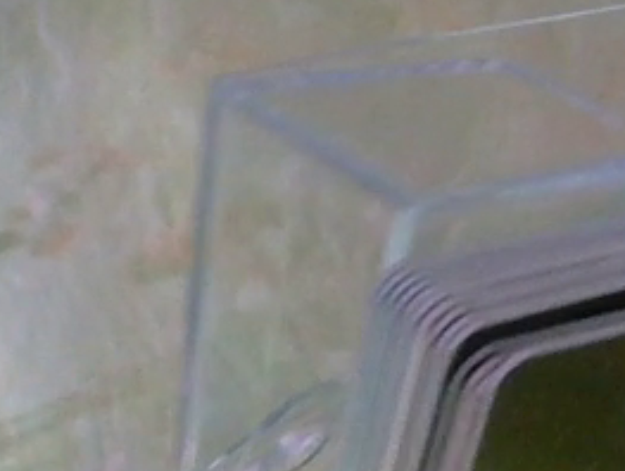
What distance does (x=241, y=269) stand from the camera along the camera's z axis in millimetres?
263

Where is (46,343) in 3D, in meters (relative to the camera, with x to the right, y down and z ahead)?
(-0.108, 0.044, 0.390)

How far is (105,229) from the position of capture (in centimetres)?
32.0

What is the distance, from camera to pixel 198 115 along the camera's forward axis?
259 millimetres

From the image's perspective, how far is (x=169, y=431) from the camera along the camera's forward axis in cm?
32.5

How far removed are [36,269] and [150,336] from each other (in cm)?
8.2

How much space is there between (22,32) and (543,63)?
22.0 cm

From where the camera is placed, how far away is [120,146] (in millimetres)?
298

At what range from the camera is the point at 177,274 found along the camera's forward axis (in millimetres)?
292

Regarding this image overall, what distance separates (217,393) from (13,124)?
0.451ft

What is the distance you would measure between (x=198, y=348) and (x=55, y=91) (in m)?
0.10

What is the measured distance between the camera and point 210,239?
0.27 m

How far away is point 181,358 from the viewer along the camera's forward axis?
303 mm

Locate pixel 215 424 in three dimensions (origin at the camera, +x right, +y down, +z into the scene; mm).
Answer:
(-30, 60, 298)
